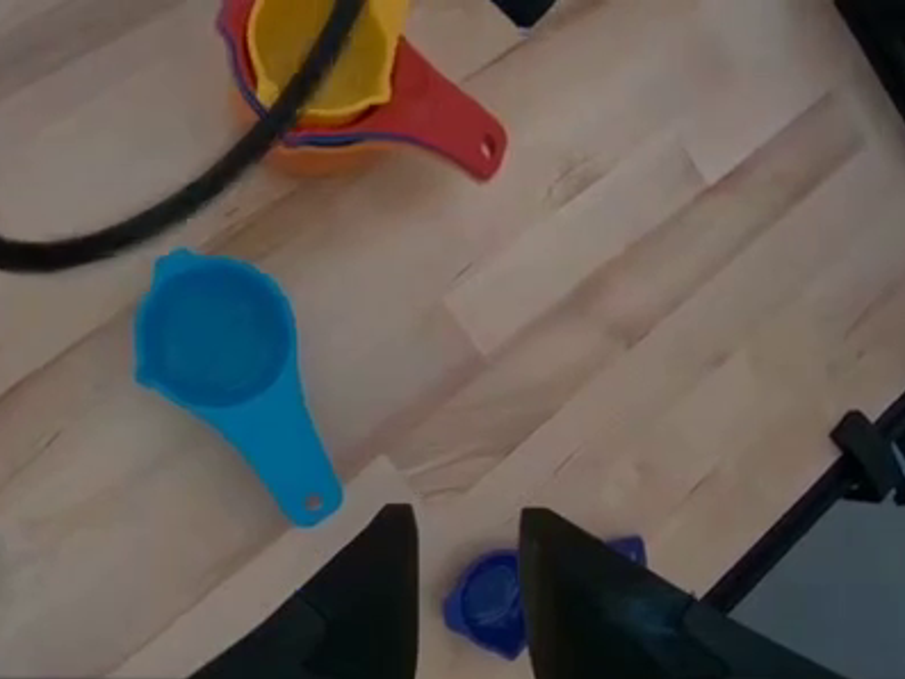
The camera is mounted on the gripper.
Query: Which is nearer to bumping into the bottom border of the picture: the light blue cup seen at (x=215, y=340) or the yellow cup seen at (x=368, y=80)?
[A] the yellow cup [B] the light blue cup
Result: [B] the light blue cup
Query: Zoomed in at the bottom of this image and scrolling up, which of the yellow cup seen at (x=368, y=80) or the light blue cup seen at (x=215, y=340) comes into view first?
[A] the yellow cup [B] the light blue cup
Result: [B] the light blue cup
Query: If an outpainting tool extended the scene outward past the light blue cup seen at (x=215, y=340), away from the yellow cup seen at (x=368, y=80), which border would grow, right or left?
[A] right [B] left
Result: [B] left
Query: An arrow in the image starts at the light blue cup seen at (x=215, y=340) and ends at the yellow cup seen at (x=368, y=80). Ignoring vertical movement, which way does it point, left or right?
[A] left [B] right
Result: [B] right
